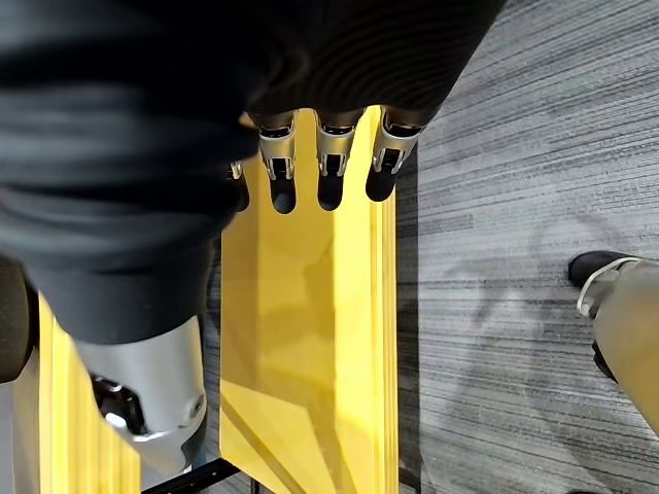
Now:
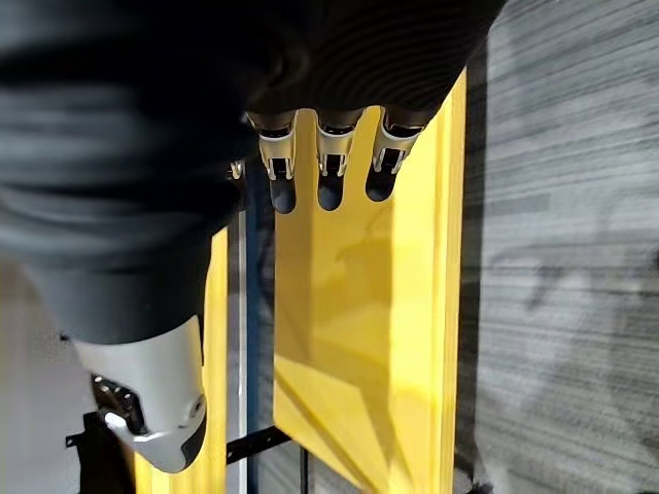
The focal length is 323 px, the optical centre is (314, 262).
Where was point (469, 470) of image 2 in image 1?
[416, 485]
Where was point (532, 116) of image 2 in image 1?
[455, 144]
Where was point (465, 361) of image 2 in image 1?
[407, 375]
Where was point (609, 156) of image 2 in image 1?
[520, 180]
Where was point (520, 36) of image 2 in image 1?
hidden
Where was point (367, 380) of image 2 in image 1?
[312, 400]
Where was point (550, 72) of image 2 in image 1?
[468, 105]
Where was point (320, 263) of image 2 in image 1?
[265, 283]
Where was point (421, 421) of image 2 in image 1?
[365, 437]
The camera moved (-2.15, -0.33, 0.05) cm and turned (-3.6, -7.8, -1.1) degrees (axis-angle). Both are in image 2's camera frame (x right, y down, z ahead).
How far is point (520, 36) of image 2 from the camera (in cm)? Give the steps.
Match in image 1: hidden, so can't triangulate
Depth ≈ 52.2 cm
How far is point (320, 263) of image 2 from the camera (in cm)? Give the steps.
Match in image 1: (265, 283)
Lens distortion: small
With the camera's turn undone = (265, 283) rotated by (3.6, 7.8, 1.1) degrees = (309, 262)
Parallax in x = 309 − 320 = -11 px
Pixels from centre = 309 − 314 = -5 px
Depth = (focal length × move right − pixels from centre × move ahead) / parallax = (323 × (-2.15) − (-5) × 0.05) / (-11) = (-694.45 − (-0.25)) / (-11) = -694.2 / (-11) = 63.1 cm
